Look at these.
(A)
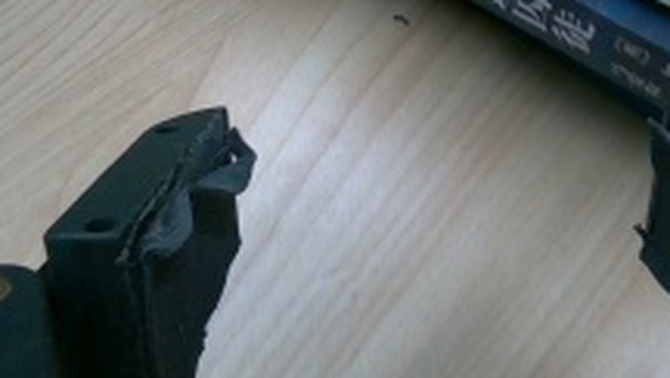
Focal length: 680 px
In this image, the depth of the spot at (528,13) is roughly 13.7cm.
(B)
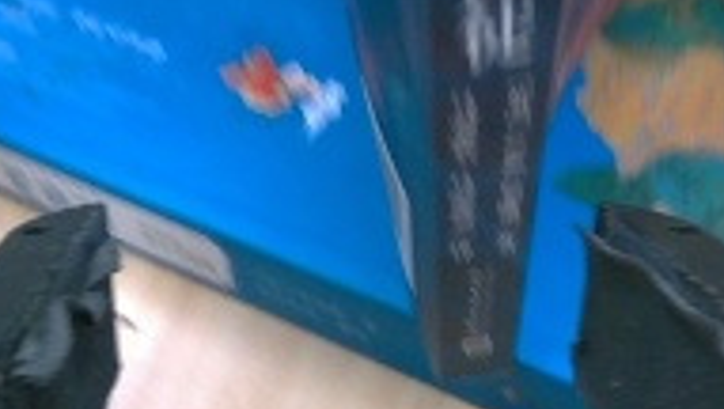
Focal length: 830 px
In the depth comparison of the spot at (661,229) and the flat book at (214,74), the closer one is the spot at (661,229).
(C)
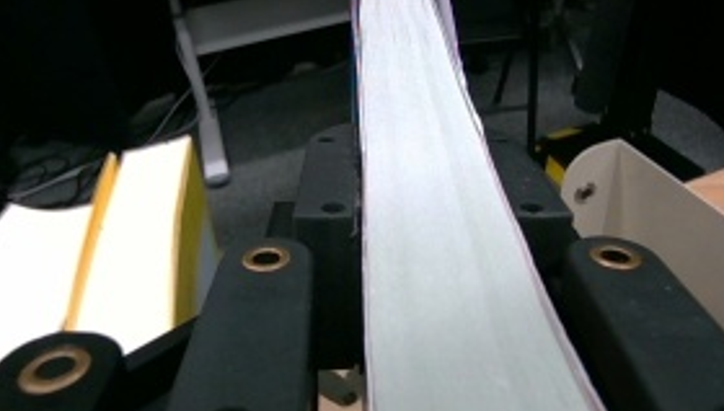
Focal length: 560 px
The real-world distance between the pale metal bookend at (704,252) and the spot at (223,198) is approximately 147.3cm.
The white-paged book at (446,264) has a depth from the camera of 7.6cm.
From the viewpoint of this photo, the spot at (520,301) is 7.0cm away.
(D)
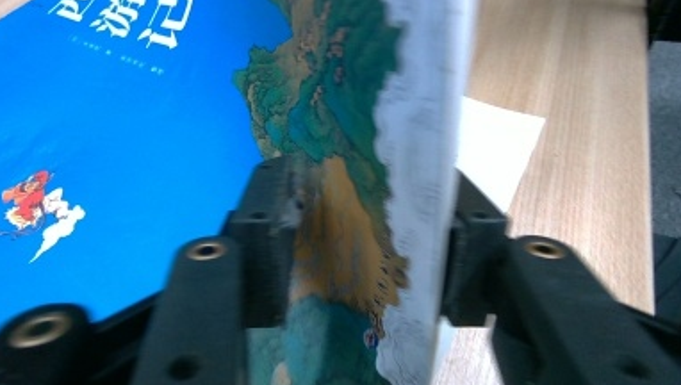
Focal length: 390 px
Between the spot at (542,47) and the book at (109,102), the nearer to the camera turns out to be the book at (109,102).
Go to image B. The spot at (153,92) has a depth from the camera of 21.7cm.
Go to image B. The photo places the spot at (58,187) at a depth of 21.3cm.
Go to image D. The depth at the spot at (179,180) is 13.0cm.
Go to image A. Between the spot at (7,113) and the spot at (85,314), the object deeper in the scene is the spot at (7,113).
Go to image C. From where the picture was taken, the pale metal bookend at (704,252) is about 18.9cm away.
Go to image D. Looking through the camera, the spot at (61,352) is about 5.1cm away.
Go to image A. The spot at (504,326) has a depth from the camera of 14.0cm.
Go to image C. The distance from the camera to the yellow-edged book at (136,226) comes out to 12.3cm.
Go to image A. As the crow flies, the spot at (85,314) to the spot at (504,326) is 9.1cm.
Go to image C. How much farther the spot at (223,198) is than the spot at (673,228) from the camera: 137.2cm.
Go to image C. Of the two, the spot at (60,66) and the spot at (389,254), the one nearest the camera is the spot at (389,254).
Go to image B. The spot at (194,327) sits 20.6cm from the camera.
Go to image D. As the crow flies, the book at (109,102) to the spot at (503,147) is 16.8cm.
